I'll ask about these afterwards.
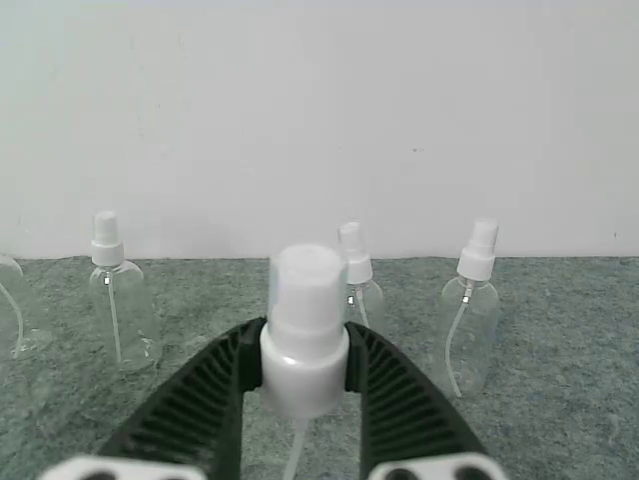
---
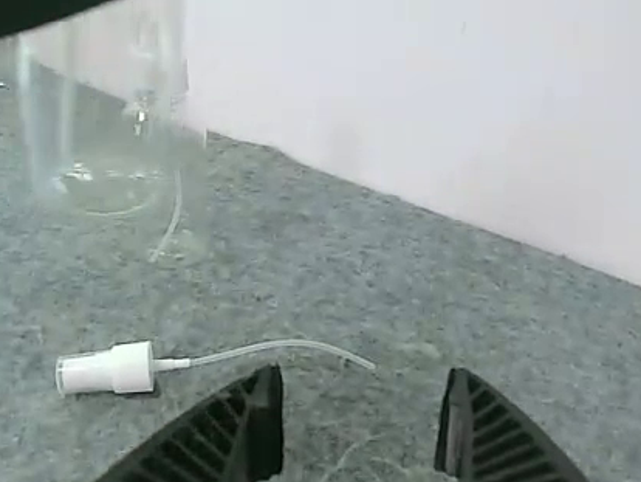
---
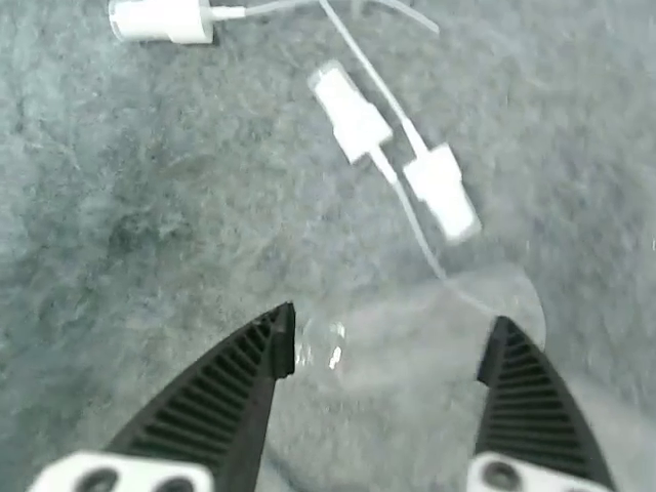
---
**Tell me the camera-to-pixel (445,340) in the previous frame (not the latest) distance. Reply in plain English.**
Roughly 34.1 centimeters from the viewpoint.

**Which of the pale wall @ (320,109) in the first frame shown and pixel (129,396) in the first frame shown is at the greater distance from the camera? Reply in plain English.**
The pale wall @ (320,109) in the first frame shown, I'd say.

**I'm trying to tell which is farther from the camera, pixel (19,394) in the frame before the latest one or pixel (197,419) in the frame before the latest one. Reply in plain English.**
I think pixel (19,394) in the frame before the latest one.

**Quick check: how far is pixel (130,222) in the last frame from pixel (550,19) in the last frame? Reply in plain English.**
Close to 23.0 centimeters.

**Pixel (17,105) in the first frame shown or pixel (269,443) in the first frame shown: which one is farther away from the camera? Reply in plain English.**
Pixel (17,105) in the first frame shown lies farther out.

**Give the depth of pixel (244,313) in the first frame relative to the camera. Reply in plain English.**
Somewhere near 41.5 centimeters.

